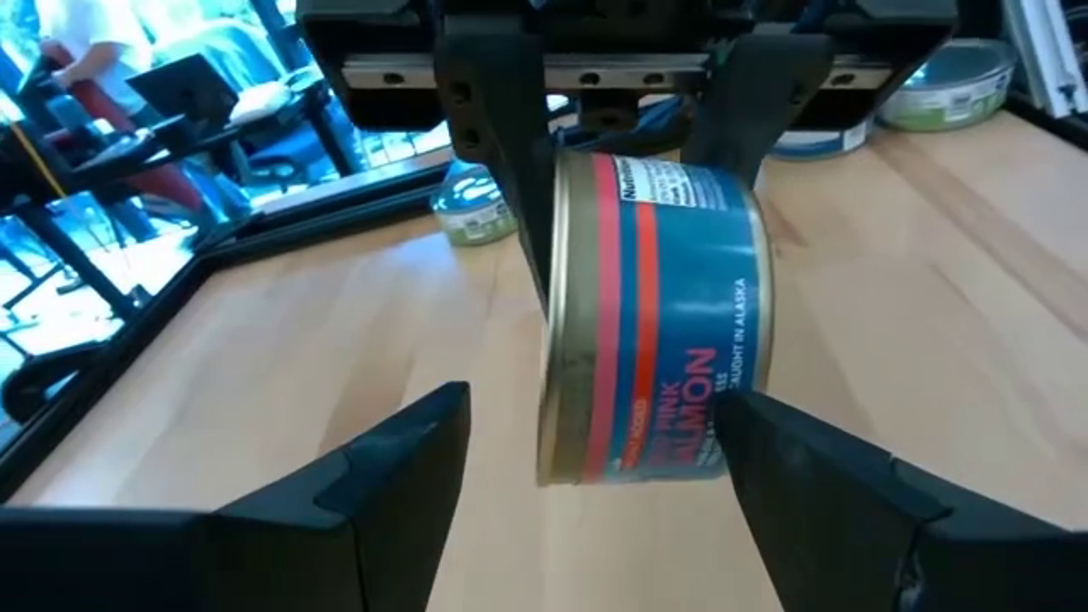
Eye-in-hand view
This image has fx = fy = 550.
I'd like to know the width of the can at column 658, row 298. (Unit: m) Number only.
0.045
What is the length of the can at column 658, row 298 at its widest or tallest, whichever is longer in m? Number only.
0.073
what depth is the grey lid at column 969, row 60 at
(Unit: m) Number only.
0.370
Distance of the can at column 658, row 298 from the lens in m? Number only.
0.109
